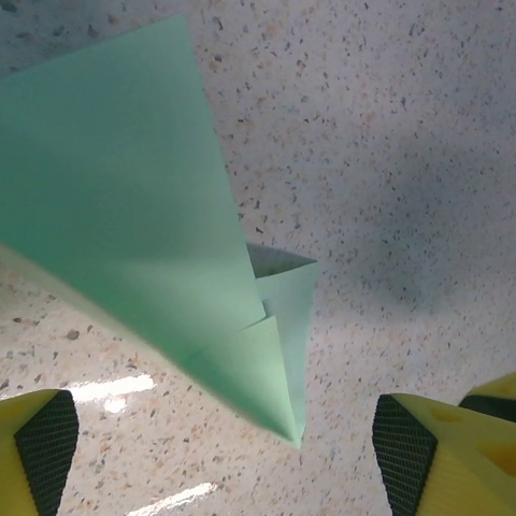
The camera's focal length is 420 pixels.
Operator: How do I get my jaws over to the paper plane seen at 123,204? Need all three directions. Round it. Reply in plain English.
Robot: To get to the paper plane seen at 123,204: 3 centimetres left, 3 centimetres up and 5 centimetres forward.
